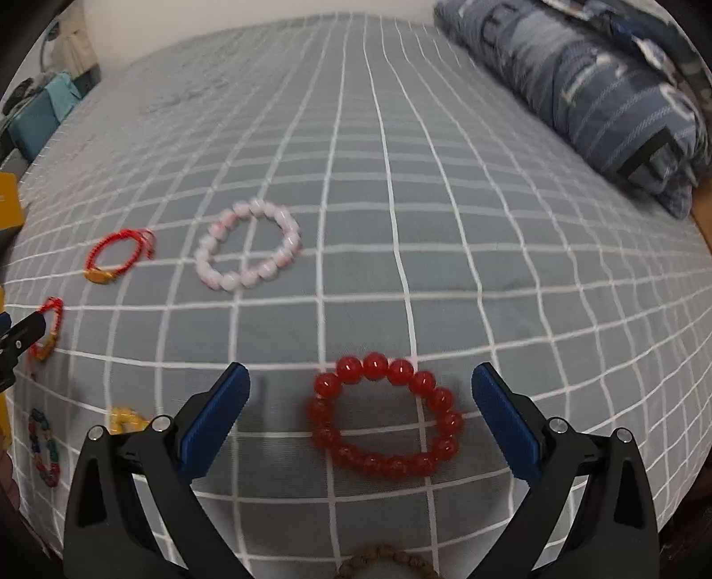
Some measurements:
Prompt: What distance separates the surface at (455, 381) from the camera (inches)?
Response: 5.3 inches.

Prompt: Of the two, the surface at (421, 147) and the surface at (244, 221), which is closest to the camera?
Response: The surface at (244, 221).

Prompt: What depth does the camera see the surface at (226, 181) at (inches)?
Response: 8.1 inches.

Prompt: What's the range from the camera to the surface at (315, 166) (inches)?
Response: 8.5 inches.

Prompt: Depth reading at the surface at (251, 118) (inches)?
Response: 11.0 inches.

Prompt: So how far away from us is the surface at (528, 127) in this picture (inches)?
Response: 13.2 inches.

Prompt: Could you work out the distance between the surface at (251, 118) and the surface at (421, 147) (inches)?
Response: 8.4 inches.

